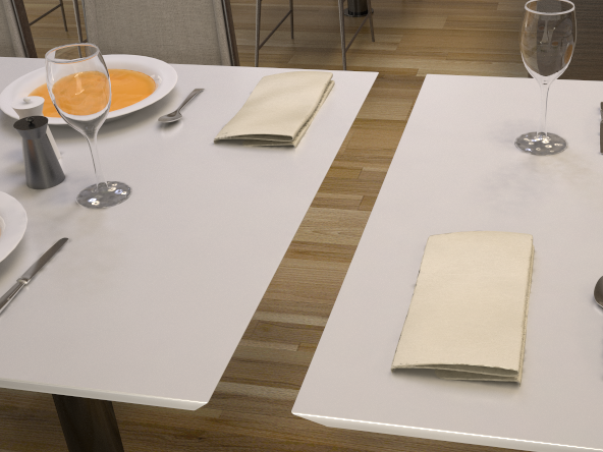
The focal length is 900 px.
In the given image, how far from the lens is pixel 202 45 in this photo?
2.23m

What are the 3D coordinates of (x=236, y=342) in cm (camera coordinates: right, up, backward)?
(-7, -14, -107)

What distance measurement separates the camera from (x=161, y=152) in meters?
1.51

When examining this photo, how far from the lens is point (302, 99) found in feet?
5.30

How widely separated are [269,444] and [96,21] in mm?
1120

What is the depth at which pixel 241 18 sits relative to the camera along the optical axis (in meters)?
4.43

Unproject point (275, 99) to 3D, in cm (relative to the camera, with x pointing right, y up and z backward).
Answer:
(-5, 23, -163)

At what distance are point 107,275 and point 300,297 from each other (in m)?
1.24

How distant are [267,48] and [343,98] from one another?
249cm

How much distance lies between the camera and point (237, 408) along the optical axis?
2.08 m

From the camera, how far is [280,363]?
220 centimetres

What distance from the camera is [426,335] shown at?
1.02m

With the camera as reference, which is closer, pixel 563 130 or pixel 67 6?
pixel 563 130

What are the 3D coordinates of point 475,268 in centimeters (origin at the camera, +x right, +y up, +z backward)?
(22, -5, -112)

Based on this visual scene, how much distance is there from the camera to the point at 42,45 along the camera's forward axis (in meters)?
4.30

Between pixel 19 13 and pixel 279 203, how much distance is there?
4.31ft

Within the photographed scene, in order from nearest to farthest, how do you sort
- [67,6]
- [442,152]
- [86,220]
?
[86,220] → [442,152] → [67,6]

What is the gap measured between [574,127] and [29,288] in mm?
886

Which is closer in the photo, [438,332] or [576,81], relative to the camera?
[438,332]

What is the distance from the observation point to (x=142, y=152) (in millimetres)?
1519

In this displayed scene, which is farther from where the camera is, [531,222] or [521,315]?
[531,222]

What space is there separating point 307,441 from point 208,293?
91 centimetres

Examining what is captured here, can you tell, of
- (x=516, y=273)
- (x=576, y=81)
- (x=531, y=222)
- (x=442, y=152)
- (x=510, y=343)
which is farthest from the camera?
(x=576, y=81)
